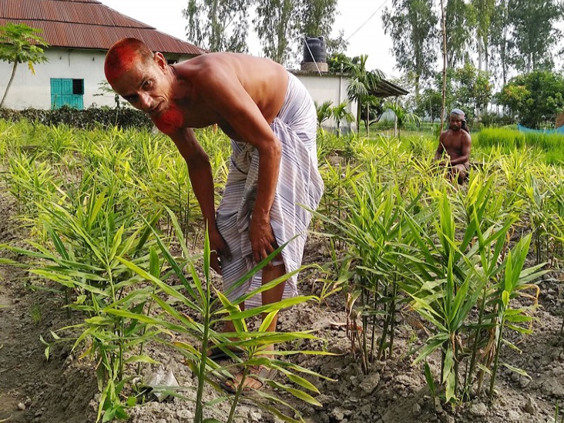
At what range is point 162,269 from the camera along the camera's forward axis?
82.4 inches

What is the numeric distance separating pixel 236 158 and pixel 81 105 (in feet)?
48.9

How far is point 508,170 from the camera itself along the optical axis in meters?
3.47

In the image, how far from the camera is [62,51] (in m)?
16.0

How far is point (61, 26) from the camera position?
16.5 m

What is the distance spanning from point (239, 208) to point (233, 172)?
171mm

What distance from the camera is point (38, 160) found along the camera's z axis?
19.6 feet

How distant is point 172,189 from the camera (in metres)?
3.07

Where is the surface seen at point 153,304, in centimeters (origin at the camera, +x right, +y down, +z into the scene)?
(-51, 37, 239)

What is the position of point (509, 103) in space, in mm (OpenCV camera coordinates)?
(9612, -4554, 25004)

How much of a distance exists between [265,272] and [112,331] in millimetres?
616

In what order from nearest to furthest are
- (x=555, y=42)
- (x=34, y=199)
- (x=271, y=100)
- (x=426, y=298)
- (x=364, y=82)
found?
(x=426, y=298), (x=271, y=100), (x=34, y=199), (x=364, y=82), (x=555, y=42)

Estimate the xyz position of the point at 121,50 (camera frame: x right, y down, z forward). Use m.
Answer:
(-0.47, -0.47, 1.74)

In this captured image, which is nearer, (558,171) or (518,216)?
(518,216)

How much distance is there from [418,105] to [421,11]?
16.0 feet

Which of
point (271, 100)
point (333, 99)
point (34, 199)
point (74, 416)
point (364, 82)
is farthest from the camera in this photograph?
point (333, 99)

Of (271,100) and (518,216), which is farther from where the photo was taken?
(271,100)

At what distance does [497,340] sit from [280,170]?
98 centimetres

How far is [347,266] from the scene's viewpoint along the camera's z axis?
1.98m

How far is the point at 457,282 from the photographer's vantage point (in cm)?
167

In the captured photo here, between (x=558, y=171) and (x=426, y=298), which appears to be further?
(x=558, y=171)

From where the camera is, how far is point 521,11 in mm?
33877

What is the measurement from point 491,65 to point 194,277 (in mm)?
39469
